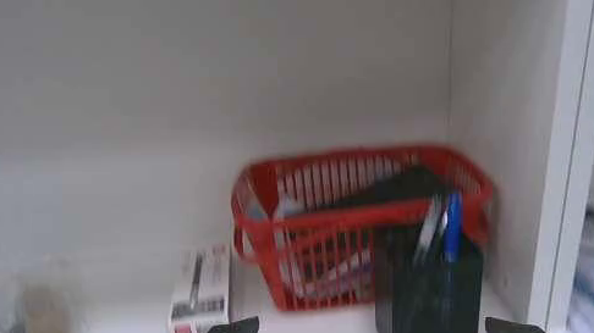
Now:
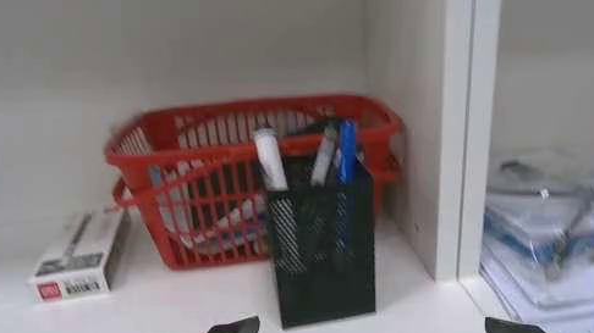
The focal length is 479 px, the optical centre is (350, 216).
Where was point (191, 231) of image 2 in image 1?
[302, 281]
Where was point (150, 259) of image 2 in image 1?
[260, 300]
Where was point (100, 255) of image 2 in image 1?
[222, 300]
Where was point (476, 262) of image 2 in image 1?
[564, 315]
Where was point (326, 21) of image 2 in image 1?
[415, 78]
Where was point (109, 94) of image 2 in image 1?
[218, 146]
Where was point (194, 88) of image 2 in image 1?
[293, 139]
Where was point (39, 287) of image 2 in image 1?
[175, 330]
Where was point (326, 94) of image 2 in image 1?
[412, 144]
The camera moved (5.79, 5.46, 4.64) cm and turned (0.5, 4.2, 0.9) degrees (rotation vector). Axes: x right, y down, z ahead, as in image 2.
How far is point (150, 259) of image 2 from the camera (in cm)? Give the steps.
Same point in image 1: (260, 300)
Lens distortion: small
Corrected for the turn = (260, 300) rotated by (-0.5, -4.2, -0.9) degrees = (224, 307)
Parallax in x = 224 − 150 = 74 px
Pixels from centre = 224 − 350 = -126 px
Depth = (focal length × move right − pixels from centre × move ahead) ÷ parallax = (479 × 5.79 − (-126) × 4.64) ÷ 74 = (2773.41 − (-584.64)) ÷ 74 = 3358.05 ÷ 74 = 45.4 cm
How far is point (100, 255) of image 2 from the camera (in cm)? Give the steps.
Same point in image 1: (222, 300)
Lens distortion: small
Corrected for the turn = (222, 300) rotated by (-0.5, -4.2, -0.9) degrees = (185, 309)
Parallax in x = 185 − 100 = 85 px
Pixels from centre = 185 − 350 = -165 px
Depth = (focal length × move right − pixels from centre × move ahead) ÷ parallax = (479 × 5.79 − (-165) × 4.64) ÷ 85 = (2773.41 − (-765.6)) ÷ 85 = 3539.01 ÷ 85 = 41.6 cm
